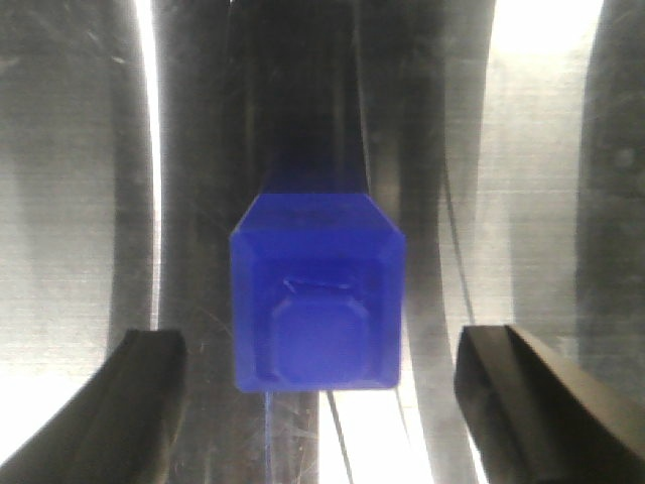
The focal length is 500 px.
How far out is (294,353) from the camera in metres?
0.12

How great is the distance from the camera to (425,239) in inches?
7.90

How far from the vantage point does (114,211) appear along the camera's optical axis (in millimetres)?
196

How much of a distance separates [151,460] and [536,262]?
16.9 cm

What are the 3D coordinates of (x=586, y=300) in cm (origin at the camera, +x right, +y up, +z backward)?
(10.9, -3.1, -20.7)

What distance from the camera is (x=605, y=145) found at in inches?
7.69

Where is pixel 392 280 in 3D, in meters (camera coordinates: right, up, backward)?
(0.018, -0.014, -0.125)

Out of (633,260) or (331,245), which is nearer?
(331,245)

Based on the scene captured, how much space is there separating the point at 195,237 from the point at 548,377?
143 millimetres

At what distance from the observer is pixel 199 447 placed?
8.67 inches

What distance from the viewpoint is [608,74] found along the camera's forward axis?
0.627 ft

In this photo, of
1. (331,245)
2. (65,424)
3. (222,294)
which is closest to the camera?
(65,424)

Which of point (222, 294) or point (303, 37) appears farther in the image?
point (222, 294)

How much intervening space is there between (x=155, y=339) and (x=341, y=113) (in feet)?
0.39

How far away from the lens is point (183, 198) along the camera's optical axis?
7.63 inches

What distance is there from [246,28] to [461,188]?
10.1cm

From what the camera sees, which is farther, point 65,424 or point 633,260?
point 633,260

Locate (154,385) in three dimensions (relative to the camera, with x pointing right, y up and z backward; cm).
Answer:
(-2.9, -2.8, -8.8)

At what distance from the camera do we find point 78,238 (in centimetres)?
19.9

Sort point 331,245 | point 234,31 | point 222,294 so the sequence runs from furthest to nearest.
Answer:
point 222,294 → point 234,31 → point 331,245

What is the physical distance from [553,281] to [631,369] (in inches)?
2.16

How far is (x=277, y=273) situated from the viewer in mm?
124

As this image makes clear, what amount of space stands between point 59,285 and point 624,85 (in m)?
0.23
